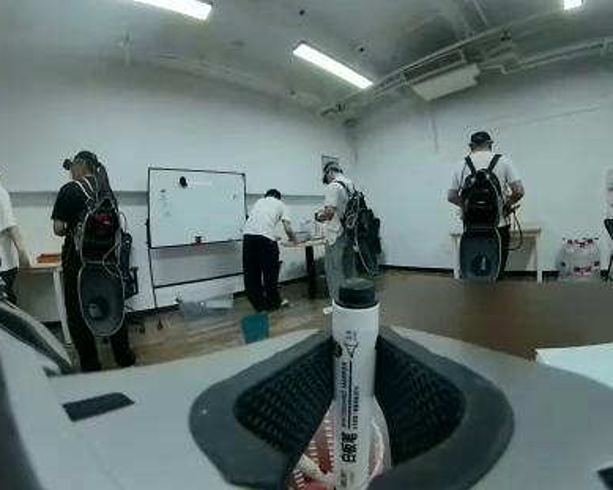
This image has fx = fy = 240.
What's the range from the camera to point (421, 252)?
Approx. 144.7 in.
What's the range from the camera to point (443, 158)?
Approx. 120.8 in.
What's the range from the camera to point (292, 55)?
Approx. 106.0 in.
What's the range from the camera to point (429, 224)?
Approx. 136.4 in.
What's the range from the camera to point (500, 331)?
Approx. 13.1 in.
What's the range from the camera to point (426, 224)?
Approx. 138.1 in.
